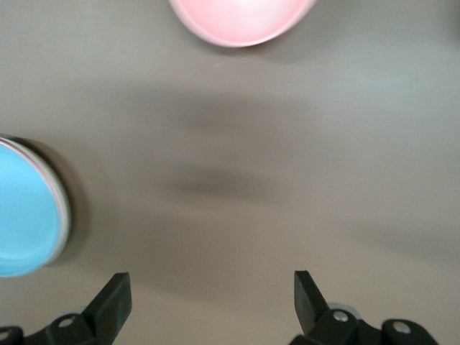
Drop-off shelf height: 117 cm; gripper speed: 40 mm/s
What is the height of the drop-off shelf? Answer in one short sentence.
The drop-off shelf height is 117 cm.
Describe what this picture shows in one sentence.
A black two-fingered gripper is above a plain greyish-beige surface, with a round pink dish at the top edge and a round light blue dish with a pale rim at the left edge.
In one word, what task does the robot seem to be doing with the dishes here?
Stacking
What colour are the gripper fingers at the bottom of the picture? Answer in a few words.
They are black.
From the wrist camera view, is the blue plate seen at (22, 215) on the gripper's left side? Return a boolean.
True
